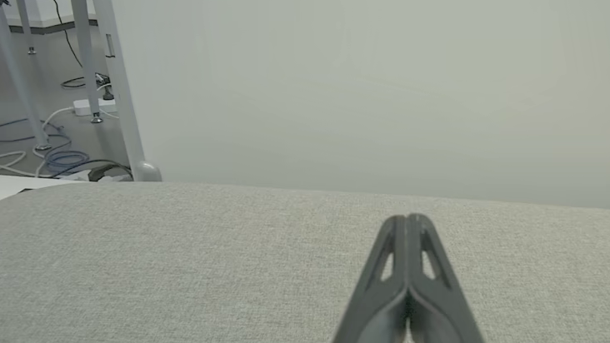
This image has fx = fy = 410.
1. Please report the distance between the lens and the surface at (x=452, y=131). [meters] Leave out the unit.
0.630
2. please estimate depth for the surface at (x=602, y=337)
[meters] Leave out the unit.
0.249
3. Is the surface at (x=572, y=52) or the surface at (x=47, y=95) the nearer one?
surface at (x=572, y=52)
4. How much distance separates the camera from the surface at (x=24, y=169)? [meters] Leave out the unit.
1.336
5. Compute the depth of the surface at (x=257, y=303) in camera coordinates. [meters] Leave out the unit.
0.304
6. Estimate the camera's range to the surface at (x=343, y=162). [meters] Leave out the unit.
0.701
